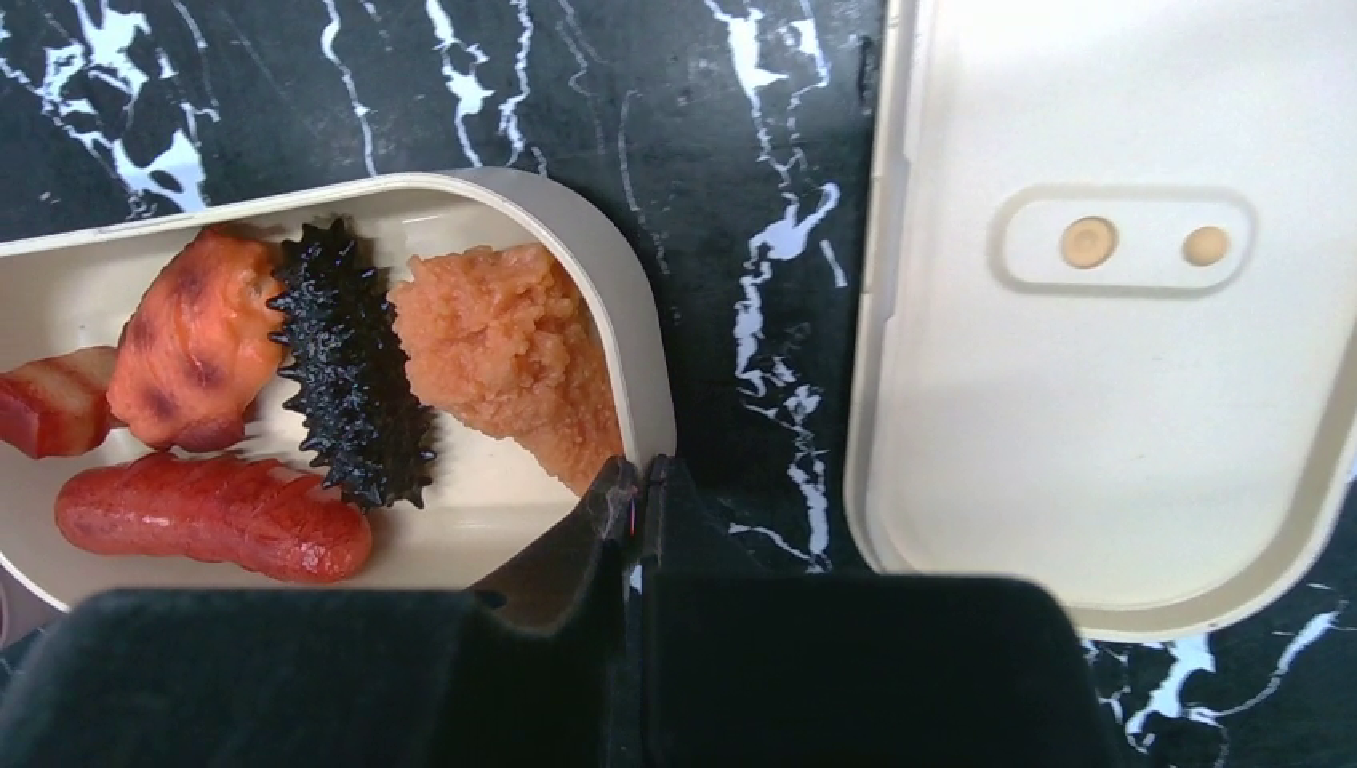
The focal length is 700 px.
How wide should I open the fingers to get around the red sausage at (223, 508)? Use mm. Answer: 28mm
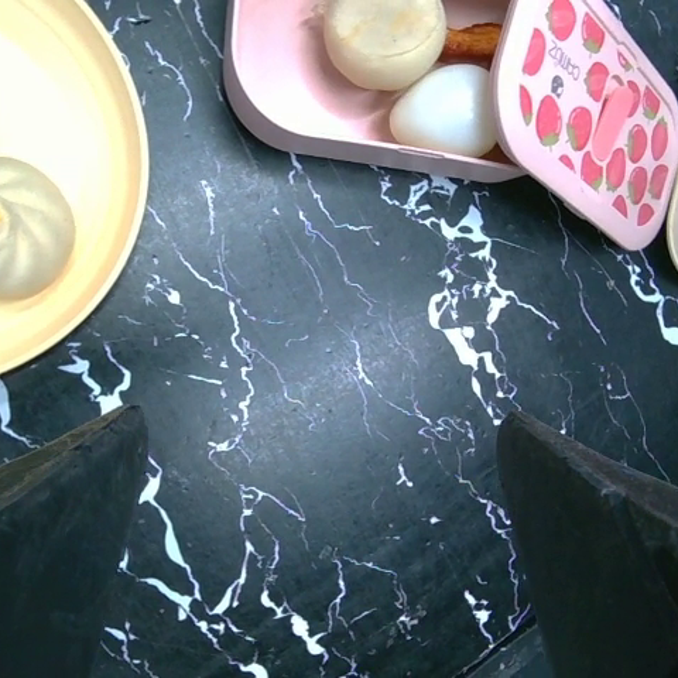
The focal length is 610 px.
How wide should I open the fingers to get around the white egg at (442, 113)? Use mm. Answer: 49mm
